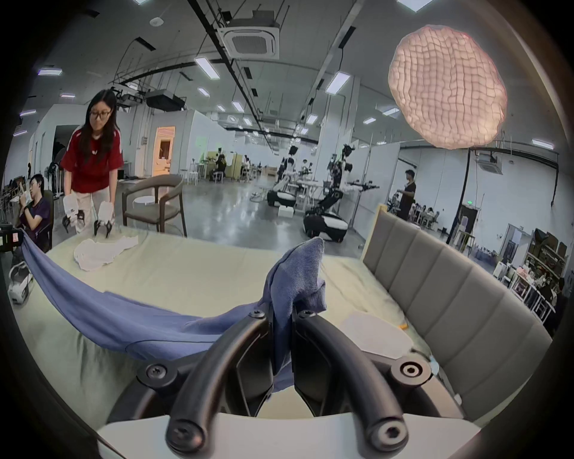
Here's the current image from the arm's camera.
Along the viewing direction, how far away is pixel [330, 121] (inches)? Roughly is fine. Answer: Approximately 197 inches.
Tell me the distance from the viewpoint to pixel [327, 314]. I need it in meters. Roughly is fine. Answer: 0.57 meters.
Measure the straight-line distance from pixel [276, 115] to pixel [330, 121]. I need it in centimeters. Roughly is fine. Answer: Best guess: 317 centimeters.
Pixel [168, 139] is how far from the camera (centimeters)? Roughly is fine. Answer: It's about 526 centimeters away.
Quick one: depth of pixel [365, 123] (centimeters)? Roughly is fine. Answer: About 614 centimeters from the camera.
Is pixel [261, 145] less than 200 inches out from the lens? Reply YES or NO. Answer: NO.
